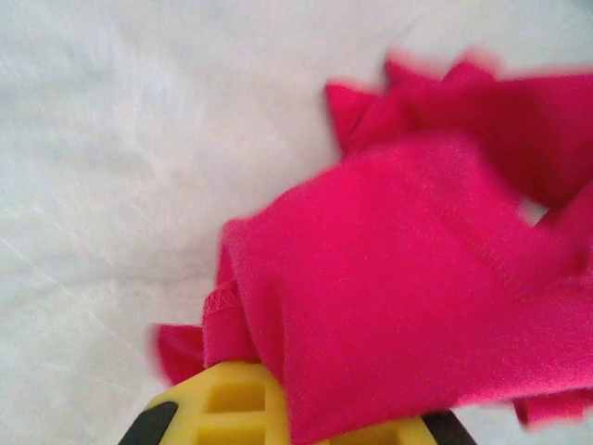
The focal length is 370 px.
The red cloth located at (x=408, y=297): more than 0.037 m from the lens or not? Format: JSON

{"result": true}

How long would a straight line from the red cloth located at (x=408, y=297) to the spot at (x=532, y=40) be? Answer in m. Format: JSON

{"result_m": 0.40}

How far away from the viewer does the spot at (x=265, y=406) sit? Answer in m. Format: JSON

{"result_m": 0.06}

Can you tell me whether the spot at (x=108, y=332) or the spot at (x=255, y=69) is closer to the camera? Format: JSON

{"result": "spot at (x=108, y=332)"}

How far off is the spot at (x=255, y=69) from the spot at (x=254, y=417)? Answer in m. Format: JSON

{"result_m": 0.23}

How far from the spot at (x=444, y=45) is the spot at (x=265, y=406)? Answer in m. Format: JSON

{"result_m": 0.34}

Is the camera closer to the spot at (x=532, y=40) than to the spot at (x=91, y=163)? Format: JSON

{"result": false}

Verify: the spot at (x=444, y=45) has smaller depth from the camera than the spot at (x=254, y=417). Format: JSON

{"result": false}

